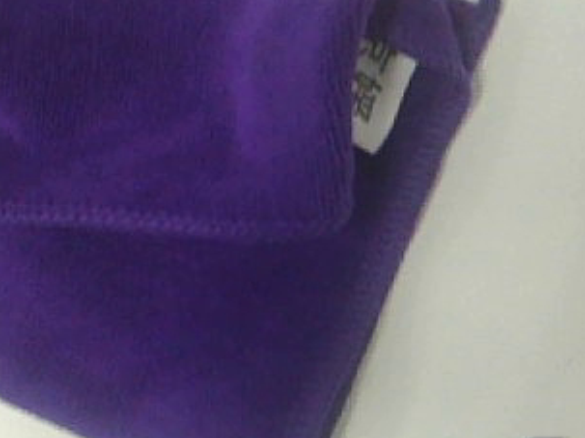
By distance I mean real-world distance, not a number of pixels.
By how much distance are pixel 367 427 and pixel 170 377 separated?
4.8cm

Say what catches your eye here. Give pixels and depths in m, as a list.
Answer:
- small white label [381,95]: 0.223 m

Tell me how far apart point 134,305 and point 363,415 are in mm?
60

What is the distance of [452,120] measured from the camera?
0.733ft

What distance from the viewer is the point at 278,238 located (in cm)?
22.4

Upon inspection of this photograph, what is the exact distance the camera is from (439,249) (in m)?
0.23

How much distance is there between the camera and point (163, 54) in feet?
0.72

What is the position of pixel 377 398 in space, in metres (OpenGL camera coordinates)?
(0.020, -0.042, -0.229)

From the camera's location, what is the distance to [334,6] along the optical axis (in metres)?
0.21

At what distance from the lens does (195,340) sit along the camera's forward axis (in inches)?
8.89

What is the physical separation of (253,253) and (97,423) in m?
0.06

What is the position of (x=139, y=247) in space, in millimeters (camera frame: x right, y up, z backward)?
(-36, -7, -224)

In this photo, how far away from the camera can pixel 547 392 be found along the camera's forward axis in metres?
0.23

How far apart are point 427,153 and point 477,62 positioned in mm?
23

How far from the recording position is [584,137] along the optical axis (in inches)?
8.89
